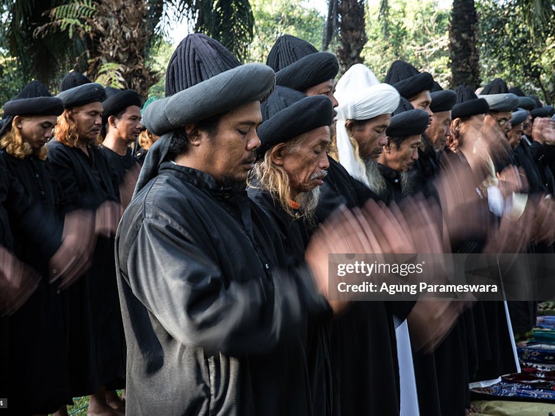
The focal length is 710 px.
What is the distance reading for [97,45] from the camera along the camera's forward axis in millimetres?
9389

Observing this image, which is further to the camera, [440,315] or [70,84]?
[70,84]

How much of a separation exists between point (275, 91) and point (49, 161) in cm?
266

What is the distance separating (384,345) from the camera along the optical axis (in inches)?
133

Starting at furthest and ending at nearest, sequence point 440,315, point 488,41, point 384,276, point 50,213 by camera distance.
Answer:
point 488,41 > point 50,213 > point 440,315 > point 384,276

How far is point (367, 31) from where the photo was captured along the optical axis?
119 feet

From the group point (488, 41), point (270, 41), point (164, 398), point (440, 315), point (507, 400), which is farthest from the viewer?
point (270, 41)

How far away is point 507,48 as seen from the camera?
57.2ft

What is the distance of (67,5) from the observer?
9.28 metres

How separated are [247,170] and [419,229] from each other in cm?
111

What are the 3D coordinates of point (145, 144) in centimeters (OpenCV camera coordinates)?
(-125, -60, 668)

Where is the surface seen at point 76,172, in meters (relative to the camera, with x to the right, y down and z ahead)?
(-1.50, -0.26, 5.26)

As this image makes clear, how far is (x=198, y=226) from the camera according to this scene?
6.56 ft

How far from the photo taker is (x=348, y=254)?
233 cm

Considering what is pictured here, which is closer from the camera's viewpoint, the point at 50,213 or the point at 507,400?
the point at 50,213

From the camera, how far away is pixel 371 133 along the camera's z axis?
4.02 m

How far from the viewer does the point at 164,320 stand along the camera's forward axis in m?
1.89

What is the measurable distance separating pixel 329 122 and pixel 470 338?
2855mm

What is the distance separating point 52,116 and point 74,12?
191 inches

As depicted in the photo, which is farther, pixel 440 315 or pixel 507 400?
pixel 507 400

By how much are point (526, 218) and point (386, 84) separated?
2340mm

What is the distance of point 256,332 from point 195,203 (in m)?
0.41

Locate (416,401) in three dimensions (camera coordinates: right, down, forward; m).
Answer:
(0.76, 1.06, 3.88)
